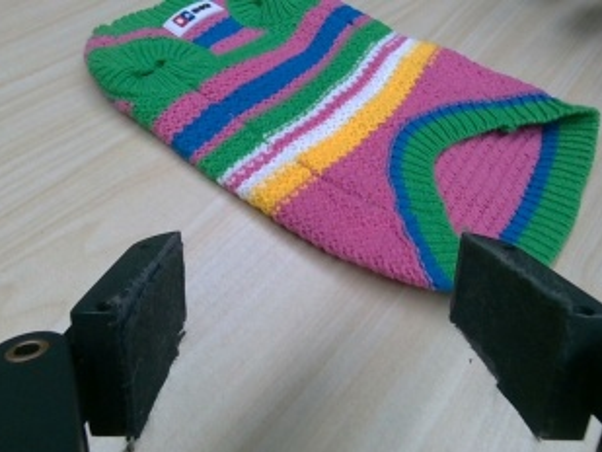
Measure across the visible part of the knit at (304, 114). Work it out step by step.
Physical span ≈ 27.2 cm
Edges: (101, 27), (570, 228)
Span in pixels = √((570 - 101)² + (228 - 27)²) = 510 px
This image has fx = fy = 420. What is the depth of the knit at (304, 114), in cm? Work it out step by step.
Depth = focal length × physical span / span in pixels = 420 × 27.2 / 510 = 22.4 cm
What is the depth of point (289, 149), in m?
0.202
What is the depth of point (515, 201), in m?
0.199
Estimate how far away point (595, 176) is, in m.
0.216
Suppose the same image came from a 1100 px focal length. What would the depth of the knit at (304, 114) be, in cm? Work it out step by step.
Depth = focal length × physical span / span in pixels = 1100 × 27.2 / 510 = 58.7 cm
